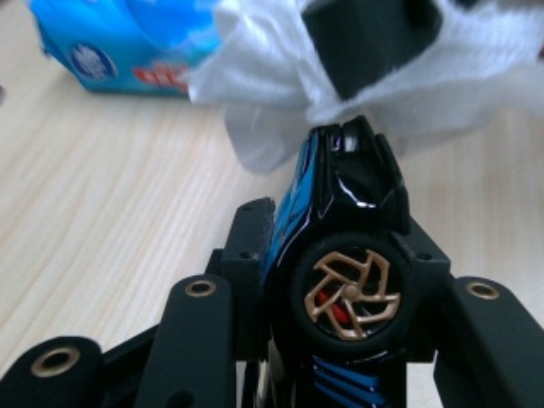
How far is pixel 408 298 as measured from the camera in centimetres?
6.9

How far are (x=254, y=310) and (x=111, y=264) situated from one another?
0.159 m

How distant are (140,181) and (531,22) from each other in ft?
0.704

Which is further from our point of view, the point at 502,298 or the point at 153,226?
the point at 153,226

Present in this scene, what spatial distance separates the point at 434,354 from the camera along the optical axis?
74 mm

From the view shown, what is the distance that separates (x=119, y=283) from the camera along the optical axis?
20.1cm

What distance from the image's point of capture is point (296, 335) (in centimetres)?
7.5

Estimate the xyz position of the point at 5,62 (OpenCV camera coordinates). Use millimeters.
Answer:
(-236, -126, 334)

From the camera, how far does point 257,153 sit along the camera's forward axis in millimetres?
125

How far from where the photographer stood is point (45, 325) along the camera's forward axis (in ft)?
0.635

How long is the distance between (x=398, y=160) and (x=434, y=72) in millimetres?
149

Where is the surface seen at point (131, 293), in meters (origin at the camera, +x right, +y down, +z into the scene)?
(-0.074, 0.047, 0.197)

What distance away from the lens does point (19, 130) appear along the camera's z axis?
280mm

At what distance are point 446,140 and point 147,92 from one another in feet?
0.698

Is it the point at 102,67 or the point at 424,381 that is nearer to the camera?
the point at 424,381

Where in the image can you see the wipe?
(402, 77)

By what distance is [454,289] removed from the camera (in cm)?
6.8

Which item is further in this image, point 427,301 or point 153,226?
point 153,226
